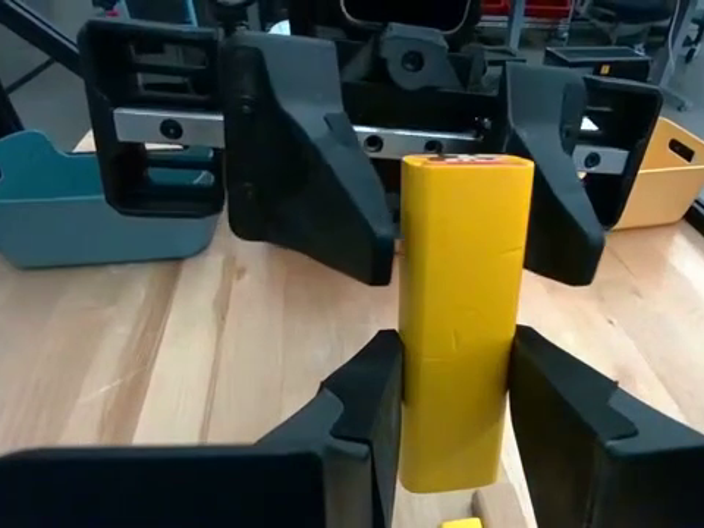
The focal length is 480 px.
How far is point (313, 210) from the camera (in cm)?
10.8
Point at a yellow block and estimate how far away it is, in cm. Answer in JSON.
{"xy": [465, 191], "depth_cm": 8.5}
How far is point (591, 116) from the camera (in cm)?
18.0
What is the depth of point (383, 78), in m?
0.157
